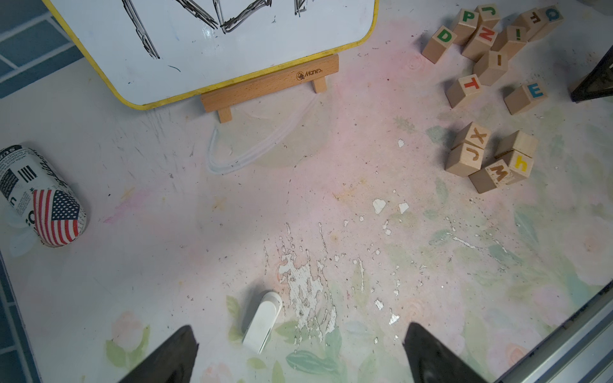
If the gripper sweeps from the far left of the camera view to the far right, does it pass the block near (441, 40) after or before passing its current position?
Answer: after
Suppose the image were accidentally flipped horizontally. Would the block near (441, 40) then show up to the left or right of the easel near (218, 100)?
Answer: left
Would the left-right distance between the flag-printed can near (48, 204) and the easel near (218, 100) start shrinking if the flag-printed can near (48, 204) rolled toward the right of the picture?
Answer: yes
